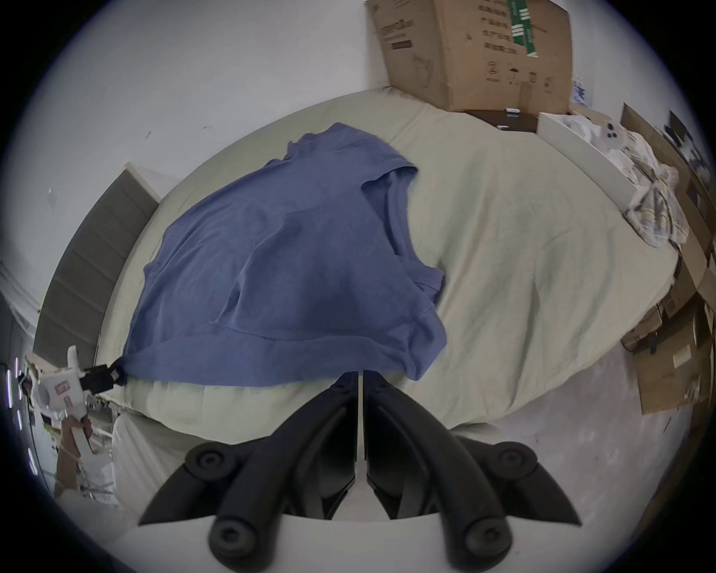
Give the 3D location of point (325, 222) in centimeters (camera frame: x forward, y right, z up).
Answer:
(26.0, -4.1, 8.1)

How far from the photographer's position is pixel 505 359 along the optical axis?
0.137 metres

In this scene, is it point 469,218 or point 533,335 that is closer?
point 533,335

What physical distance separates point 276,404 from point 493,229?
28.6 cm

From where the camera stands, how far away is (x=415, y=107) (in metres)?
0.444

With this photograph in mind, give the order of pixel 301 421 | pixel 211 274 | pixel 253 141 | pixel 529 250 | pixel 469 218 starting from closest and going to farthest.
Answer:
pixel 301 421
pixel 529 250
pixel 469 218
pixel 211 274
pixel 253 141

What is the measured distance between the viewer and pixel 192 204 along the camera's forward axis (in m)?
0.491

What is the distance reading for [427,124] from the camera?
36.2 centimetres

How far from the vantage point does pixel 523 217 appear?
195 mm

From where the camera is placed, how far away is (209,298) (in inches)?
10.13

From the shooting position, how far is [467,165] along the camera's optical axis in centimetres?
26.3

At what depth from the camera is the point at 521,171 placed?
0.235m

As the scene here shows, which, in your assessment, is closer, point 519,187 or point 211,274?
point 519,187

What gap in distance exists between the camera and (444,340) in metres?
0.157

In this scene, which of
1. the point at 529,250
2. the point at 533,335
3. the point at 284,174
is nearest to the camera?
the point at 533,335

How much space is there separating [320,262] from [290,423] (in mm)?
186

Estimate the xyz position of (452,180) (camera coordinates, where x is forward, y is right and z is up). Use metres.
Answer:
(0.250, 0.131, 0.147)

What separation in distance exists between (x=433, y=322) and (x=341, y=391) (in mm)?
105

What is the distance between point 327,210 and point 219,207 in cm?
30.7

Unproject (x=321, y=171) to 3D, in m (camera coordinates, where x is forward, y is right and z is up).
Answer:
(0.336, -0.064, 0.203)

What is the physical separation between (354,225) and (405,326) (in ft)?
0.442

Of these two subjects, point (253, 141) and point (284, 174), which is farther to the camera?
point (253, 141)

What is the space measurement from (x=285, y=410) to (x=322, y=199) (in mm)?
272
